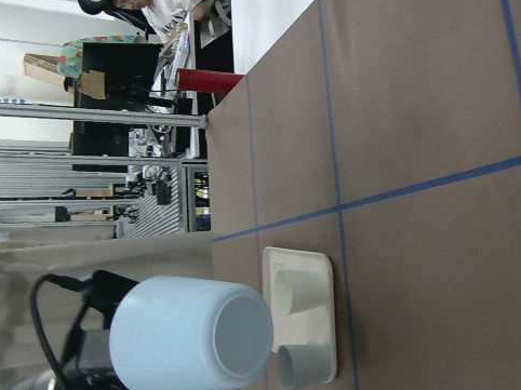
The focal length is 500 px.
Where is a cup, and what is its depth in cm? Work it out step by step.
Location: (304, 363)
Edge pixels: (278, 368), (331, 368)
Size in the image = 331 - 278 = 53 px
Real size ~ 9.5 cm
Depth = focal length * real size / size in the image = 500 * 9.5 / 53 = 89.6 cm
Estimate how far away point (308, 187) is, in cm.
95.9
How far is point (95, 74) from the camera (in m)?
2.243
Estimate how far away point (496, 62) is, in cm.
54.9
